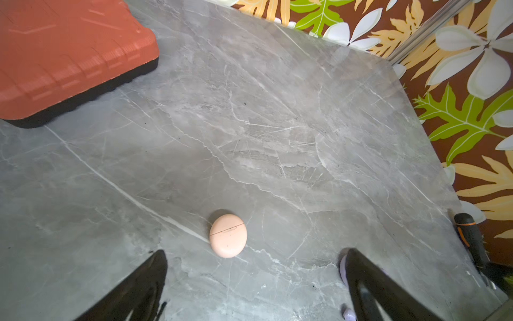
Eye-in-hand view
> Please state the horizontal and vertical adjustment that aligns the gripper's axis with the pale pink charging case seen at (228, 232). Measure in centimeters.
3.4 cm to the left and 9.7 cm down
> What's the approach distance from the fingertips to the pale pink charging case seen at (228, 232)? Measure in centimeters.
10.6 cm
